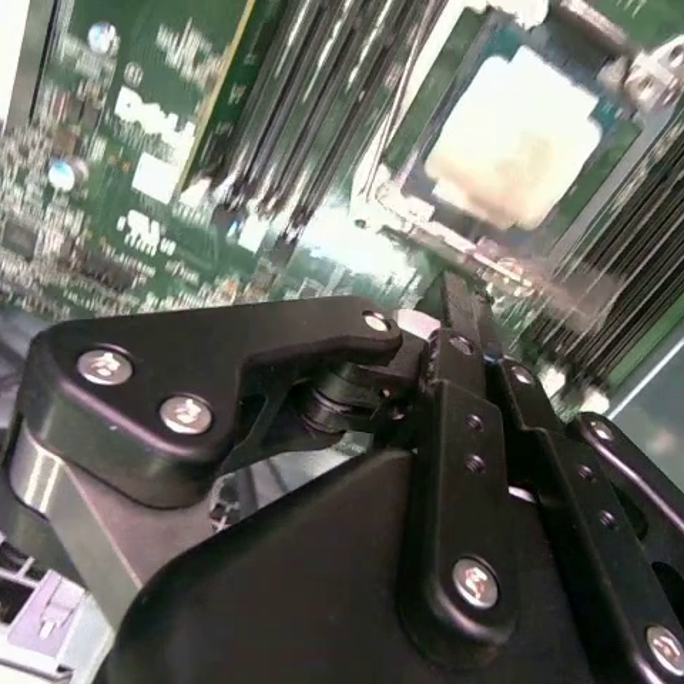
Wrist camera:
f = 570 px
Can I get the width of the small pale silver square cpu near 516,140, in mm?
Maybe 43 millimetres.

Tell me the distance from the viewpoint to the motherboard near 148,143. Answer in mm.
Depth: 184 millimetres.

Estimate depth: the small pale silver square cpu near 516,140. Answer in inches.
That's 7 inches.

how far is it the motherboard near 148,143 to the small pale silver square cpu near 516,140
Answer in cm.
Close to 12 centimetres.

